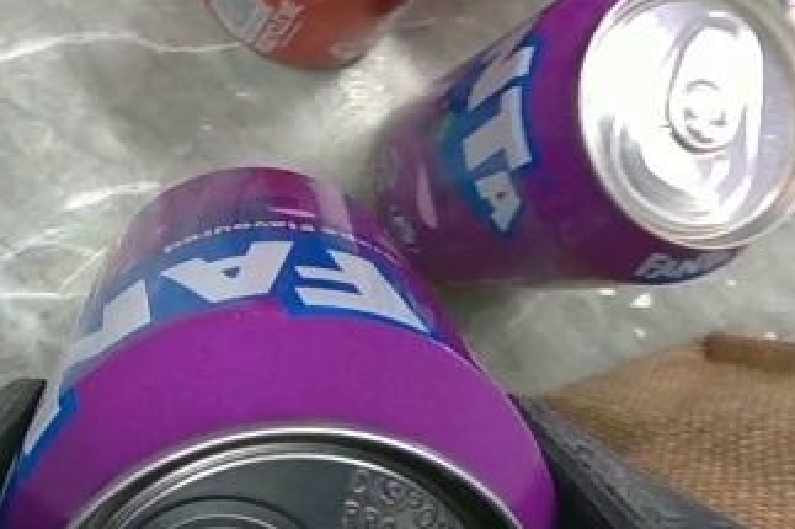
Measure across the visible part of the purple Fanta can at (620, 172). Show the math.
Physical size ≈ 6.1 cm
Edge pixels: (522, 28), (691, 276)
Size in pixels = √((691 - 522)² + (276 - 28)²) = 300 px
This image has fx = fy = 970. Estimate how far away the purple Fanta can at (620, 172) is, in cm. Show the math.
Distance = focal length · physical size / size in pixels = 970 · 6.1 / 300 = 19.7 cm
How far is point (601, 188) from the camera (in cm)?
18.0
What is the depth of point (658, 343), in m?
0.307
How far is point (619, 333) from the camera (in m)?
0.305
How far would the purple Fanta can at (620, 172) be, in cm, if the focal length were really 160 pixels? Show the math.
Distance = focal length · physical size / size in pixels = 160 · 6.1 / 300 = 3.3 cm
